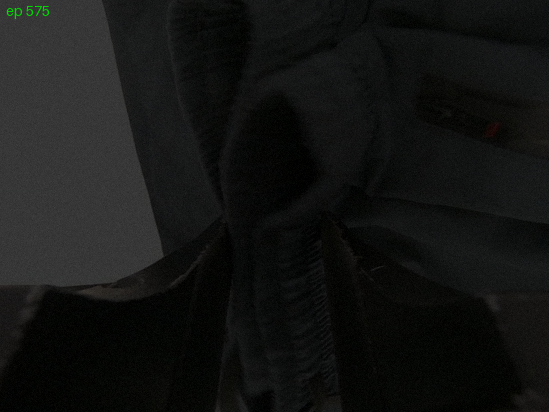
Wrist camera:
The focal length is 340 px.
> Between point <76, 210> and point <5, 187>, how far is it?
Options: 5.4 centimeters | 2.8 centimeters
5.4 centimeters
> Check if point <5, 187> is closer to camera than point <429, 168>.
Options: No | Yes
No
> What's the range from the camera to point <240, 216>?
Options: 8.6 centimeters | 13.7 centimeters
13.7 centimeters
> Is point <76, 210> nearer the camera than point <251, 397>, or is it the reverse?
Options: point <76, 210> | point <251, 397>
point <251, 397>
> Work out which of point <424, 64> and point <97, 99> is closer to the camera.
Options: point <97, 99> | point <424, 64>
point <424, 64>
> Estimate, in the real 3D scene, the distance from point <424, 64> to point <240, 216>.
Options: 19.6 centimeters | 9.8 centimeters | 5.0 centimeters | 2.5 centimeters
9.8 centimeters
